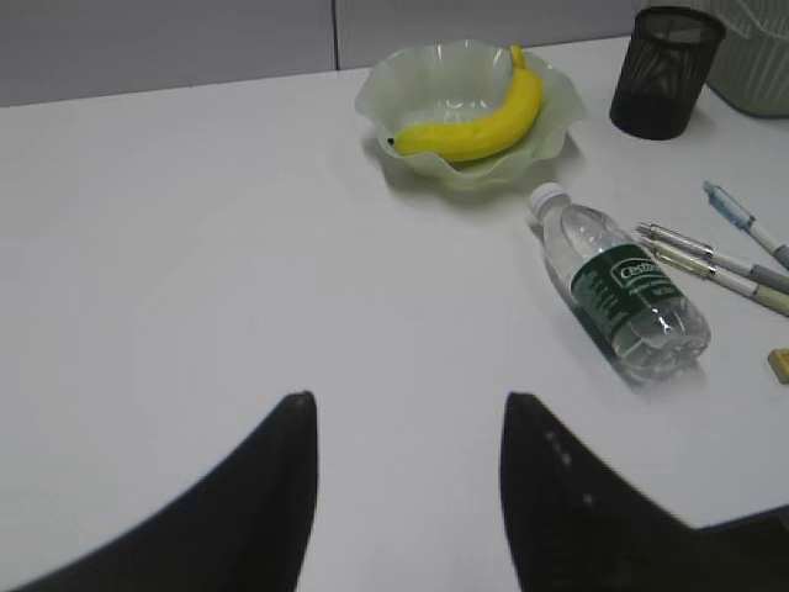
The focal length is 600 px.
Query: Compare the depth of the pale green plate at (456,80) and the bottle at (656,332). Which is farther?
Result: the pale green plate
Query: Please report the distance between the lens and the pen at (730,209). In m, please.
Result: 0.53 m
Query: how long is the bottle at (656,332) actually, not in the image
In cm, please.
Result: 18 cm
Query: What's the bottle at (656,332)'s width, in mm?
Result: 58 mm
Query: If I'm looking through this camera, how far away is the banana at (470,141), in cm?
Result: 55 cm
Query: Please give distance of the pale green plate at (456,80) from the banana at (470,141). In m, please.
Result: 0.12 m
